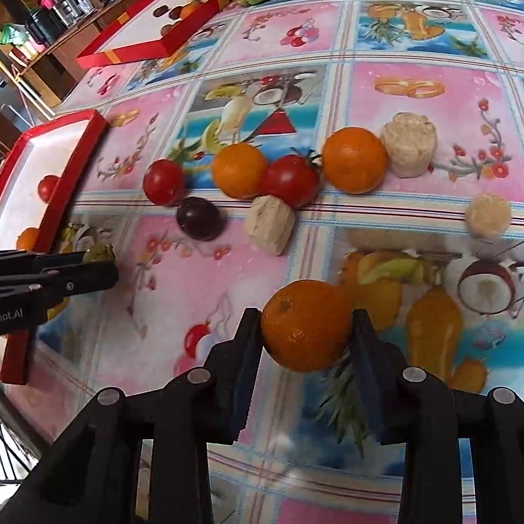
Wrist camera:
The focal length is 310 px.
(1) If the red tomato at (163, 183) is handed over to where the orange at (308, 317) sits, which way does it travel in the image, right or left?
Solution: Right.
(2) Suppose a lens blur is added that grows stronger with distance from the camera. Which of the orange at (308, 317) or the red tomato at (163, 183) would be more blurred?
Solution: The red tomato.
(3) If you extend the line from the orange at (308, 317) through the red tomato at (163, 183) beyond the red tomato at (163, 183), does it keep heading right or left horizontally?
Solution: Left.
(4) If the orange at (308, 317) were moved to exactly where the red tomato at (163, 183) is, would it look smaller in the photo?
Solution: Yes.
